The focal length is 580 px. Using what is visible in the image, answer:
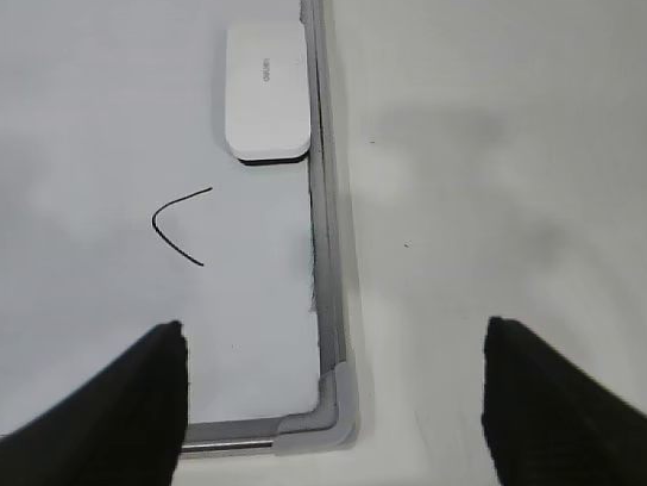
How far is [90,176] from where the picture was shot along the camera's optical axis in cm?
43.0

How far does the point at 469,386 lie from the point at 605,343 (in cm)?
9.5

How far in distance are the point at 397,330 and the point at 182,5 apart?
347 mm

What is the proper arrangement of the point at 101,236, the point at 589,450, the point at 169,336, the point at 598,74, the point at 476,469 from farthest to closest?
the point at 598,74
the point at 101,236
the point at 476,469
the point at 169,336
the point at 589,450

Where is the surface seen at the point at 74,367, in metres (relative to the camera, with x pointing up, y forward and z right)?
(-0.075, 0.361, -0.151)

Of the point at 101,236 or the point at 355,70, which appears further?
the point at 355,70

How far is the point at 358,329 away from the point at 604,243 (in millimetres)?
185

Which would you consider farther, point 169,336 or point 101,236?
point 101,236

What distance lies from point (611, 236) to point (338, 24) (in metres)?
0.288

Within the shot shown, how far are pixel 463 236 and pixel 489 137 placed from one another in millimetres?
93

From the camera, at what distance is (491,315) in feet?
1.258

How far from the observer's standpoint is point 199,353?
364mm

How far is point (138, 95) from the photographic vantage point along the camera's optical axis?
468mm

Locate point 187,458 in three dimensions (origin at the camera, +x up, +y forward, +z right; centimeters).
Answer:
(-12.1, 33.4, -7.6)

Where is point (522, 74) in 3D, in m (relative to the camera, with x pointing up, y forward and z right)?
(0.141, 0.485, 0.167)

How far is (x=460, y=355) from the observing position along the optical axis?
371mm

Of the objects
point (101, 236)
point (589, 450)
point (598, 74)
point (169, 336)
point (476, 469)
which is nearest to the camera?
point (589, 450)

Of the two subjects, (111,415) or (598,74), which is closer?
(111,415)

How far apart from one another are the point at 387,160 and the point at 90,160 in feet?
0.723

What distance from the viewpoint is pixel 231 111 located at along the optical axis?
1.382 ft

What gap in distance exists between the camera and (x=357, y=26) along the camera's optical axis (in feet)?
1.685

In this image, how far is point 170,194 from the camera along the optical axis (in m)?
0.421

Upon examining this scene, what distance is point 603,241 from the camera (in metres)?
0.408
